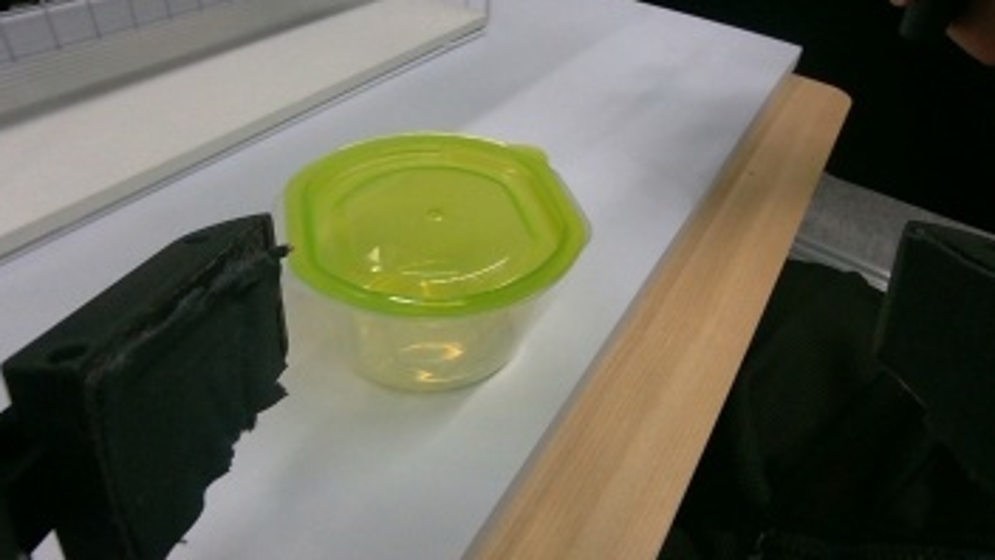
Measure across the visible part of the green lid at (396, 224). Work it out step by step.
Actual size ≈ 10.2 cm
Edges: (286, 224), (586, 224)
Size in the image = 586 - 286 = 300 px
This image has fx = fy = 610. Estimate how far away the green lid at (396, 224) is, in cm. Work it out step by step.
Distance from the camera = focal length * actual size / size in the image = 610 * 10.2 / 300 = 20.7 cm
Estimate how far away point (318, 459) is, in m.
0.206
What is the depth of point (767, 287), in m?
0.326
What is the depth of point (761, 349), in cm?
30.5
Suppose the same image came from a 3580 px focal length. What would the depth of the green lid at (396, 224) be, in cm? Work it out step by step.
Distance from the camera = focal length * actual size / size in the image = 3580 * 10.2 / 300 = 121.7 cm
